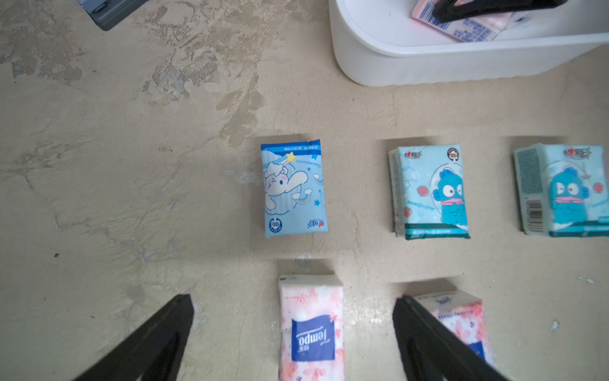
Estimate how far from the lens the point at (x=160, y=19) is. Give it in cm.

Approximately 22.0 cm

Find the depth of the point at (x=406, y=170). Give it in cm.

Approximately 17.5 cm

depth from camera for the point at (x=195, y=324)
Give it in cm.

Approximately 18.4 cm

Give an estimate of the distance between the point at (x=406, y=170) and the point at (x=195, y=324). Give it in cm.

Approximately 21.6 cm

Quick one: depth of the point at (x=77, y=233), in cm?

Approximately 19.4 cm

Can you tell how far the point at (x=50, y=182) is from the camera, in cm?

Approximately 19.9 cm

